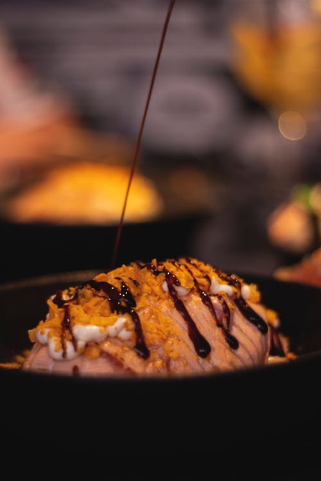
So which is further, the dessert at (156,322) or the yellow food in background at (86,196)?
the yellow food in background
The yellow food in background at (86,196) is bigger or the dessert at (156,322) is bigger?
the yellow food in background
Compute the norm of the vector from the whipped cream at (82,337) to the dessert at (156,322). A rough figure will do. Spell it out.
thirty-four millimetres
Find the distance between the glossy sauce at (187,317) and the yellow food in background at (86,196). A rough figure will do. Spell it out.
four hundred fifty-eight millimetres
